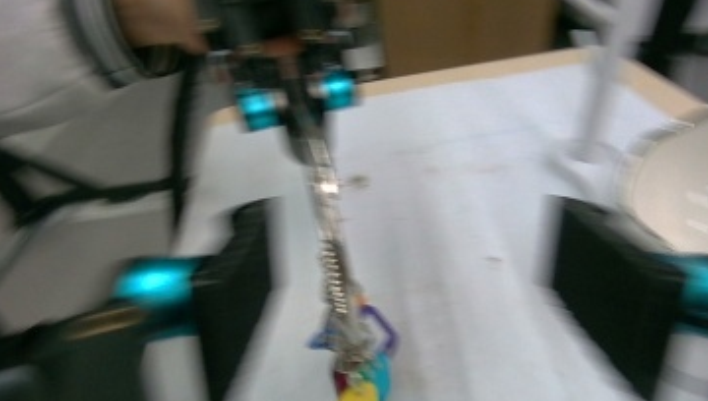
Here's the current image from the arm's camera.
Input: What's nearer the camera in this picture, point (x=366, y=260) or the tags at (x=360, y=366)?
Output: the tags at (x=360, y=366)
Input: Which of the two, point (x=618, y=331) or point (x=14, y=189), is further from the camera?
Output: point (x=14, y=189)
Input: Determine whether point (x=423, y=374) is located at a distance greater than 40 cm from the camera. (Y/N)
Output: N
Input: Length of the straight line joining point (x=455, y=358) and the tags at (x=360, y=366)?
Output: approx. 8.8 cm
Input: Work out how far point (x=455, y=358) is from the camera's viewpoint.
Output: approx. 26.6 cm
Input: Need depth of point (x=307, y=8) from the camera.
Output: approx. 18.6 cm
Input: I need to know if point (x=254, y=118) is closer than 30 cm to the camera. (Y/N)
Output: Y
